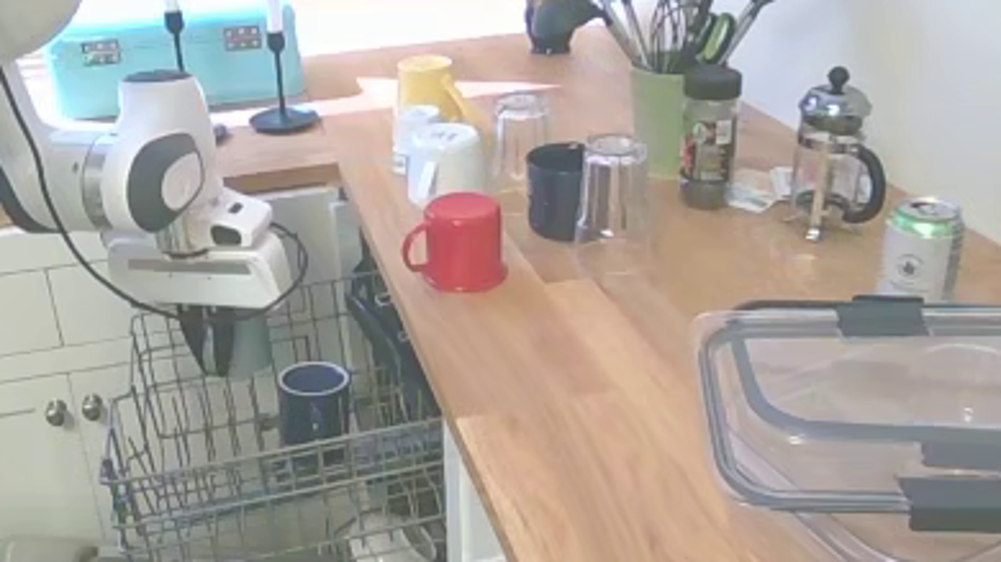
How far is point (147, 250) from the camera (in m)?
1.062
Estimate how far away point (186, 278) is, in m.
1.064
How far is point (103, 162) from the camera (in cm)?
89.6
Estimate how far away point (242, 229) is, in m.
1.000
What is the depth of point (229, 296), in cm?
105.7
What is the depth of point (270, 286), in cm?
103.3
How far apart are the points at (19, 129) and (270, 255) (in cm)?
27.3
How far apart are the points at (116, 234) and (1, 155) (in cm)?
19.7
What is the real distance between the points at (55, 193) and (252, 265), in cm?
21.4
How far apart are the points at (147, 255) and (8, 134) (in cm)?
22.9
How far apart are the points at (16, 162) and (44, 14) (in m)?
0.203
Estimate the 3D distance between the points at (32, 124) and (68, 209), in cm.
8.5
